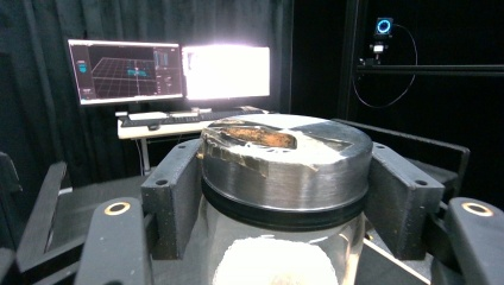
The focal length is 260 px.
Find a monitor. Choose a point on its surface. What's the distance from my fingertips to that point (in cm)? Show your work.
Where the fingertips would meet: pixel (273, 160), depth ≈ 11.4 cm
Monitor: pixel (126, 71), depth ≈ 170.1 cm
Ahead = object depth − fingertip depth = 170.1 − 11.4 = 158.7 cm
Right of the fingertips ≈ -83.7 cm
Down from the fingertips ≈ -47.9 cm
Distance = √(ahead² + right² + down²) = √(158.7² + (-83.7)² + (-47.9)²) = 185.7 cm
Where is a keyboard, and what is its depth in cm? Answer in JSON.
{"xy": [208, 115], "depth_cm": 181.5}
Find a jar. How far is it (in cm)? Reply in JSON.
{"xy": [277, 215], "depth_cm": 7.0}
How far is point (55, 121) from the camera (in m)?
1.707
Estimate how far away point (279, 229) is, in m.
0.071
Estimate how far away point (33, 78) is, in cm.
161.0
